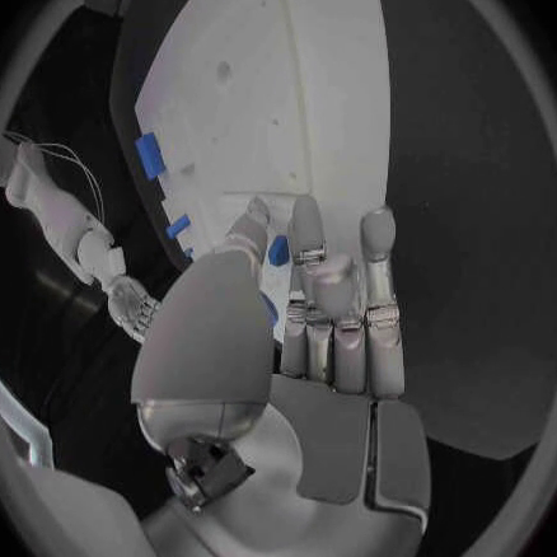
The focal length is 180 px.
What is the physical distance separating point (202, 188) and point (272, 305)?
15.6cm

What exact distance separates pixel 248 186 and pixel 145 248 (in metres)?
1.276

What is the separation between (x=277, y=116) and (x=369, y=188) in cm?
6.9

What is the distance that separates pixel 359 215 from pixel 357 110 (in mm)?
53

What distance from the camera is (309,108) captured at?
0.276ft

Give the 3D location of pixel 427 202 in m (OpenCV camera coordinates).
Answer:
(0.084, -0.034, 0.072)

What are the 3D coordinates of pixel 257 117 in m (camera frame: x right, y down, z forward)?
(-0.015, -0.090, 0.100)

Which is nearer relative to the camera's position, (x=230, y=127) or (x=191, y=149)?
(x=230, y=127)

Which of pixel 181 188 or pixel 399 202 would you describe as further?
pixel 181 188

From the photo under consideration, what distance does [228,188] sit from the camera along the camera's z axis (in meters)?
0.161

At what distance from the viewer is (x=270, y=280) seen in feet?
0.693

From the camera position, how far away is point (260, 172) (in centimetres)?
12.6

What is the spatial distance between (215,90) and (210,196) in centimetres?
10.5

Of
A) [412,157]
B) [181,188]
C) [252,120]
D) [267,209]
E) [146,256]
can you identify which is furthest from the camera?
[146,256]

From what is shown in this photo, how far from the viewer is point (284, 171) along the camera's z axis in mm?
113

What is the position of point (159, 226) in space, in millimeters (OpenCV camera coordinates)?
(-403, -140, 496)

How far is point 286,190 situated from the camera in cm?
12.1

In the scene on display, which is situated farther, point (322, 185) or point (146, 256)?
point (146, 256)

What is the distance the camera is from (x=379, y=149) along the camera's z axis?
76mm

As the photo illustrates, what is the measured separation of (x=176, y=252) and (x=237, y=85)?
51.7 cm

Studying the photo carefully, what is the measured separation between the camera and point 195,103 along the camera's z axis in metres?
0.122

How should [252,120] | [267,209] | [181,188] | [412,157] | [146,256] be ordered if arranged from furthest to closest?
1. [146,256]
2. [181,188]
3. [267,209]
4. [252,120]
5. [412,157]

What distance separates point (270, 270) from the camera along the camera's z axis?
0.653ft
